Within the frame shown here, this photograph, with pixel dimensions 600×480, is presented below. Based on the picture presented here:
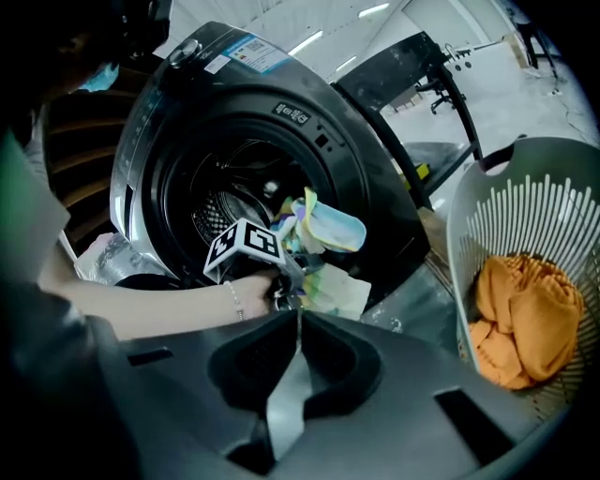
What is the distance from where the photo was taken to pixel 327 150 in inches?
8.29

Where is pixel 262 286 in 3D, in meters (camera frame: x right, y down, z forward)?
(-0.047, 0.055, 0.162)

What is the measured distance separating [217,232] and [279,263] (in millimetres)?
524

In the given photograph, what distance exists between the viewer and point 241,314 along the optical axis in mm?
127

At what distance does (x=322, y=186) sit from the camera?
0.24 meters

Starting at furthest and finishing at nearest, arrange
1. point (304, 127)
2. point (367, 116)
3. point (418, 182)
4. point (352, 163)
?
point (418, 182)
point (367, 116)
point (352, 163)
point (304, 127)

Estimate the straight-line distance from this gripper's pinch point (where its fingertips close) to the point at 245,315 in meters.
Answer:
0.06

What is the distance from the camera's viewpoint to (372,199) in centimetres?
25.1

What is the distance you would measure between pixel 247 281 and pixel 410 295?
0.45 m

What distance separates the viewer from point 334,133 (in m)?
0.20

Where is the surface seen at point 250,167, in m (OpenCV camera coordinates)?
(-0.238, -0.338, 0.588)

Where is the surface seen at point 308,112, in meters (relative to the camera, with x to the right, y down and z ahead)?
(0.010, -0.202, 0.177)

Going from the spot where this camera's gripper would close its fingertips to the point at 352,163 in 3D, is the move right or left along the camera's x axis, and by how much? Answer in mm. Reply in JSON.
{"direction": "right", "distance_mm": 93}

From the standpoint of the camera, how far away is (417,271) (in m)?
0.37

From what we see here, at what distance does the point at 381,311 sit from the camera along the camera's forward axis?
38.7 centimetres

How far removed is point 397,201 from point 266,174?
22.36 inches

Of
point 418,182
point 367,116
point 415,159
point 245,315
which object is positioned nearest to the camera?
point 245,315

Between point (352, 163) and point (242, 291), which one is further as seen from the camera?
point (352, 163)

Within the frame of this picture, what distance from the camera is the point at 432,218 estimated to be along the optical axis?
42.1cm

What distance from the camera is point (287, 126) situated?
0.617 feet

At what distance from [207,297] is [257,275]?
0.06m

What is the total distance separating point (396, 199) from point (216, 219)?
668 mm

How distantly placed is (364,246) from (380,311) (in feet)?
0.85

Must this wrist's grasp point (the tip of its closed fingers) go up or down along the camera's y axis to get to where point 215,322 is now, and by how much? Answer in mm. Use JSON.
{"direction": "down", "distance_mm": 22}

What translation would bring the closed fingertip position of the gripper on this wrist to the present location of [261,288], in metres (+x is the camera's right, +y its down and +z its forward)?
(-0.042, 0.003, 0.052)

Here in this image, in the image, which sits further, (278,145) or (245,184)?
(245,184)

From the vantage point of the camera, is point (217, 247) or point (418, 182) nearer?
point (217, 247)
